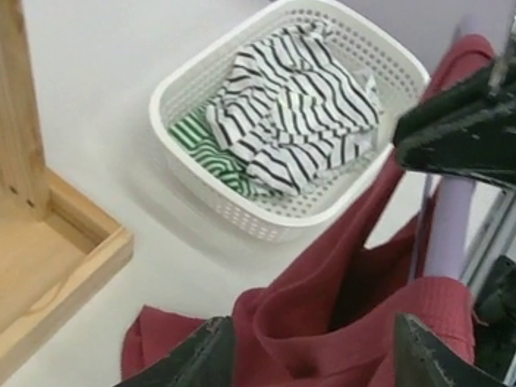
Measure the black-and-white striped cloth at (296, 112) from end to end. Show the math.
Physical size ≈ 18.8 cm
Opposite edges: (255, 43), (331, 169)
Size in pixels = √((331 − 255)² + (169 − 43)²) = 147 px
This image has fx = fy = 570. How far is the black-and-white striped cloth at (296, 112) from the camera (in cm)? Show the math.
Distance = focal length × physical size ÷ size in pixels = 570 × 18.8 ÷ 147 = 72.9 cm
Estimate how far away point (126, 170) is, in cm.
65.9
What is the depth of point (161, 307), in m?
0.594
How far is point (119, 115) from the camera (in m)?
0.693
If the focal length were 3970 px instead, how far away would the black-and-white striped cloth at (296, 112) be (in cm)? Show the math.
Distance = focal length × physical size ÷ size in pixels = 3970 × 18.8 ÷ 147 = 507.7 cm
